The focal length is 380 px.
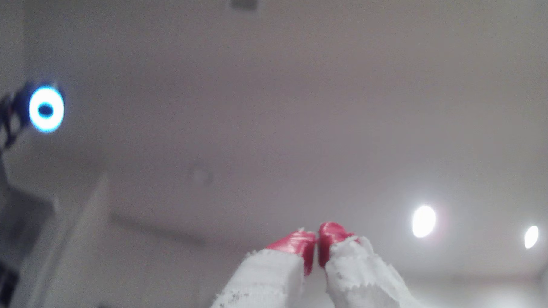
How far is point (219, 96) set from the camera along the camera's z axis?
1.07 m

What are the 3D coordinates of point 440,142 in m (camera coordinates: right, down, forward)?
(0.498, -0.037, 1.025)

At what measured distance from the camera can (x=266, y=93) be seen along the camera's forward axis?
104.5cm

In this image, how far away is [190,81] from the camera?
3.488 ft

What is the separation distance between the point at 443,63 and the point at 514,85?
0.26 meters

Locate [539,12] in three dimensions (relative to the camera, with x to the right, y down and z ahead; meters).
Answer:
(0.771, -0.424, 0.722)

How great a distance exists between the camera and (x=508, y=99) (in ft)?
2.95

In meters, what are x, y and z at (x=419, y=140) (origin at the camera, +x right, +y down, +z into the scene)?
(0.431, -0.042, 1.035)

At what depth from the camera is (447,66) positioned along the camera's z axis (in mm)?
899

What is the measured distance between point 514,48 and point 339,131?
0.61 meters

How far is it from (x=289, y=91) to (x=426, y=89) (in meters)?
0.39

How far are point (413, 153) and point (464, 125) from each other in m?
0.19

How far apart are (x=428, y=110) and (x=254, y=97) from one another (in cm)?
50.2

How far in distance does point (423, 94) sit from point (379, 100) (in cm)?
13.0

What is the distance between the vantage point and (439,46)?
874 millimetres

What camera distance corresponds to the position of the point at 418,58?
0.91m

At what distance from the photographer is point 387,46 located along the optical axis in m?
0.91

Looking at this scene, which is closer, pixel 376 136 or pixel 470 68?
pixel 470 68

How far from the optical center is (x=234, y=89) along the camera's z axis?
41.57 inches
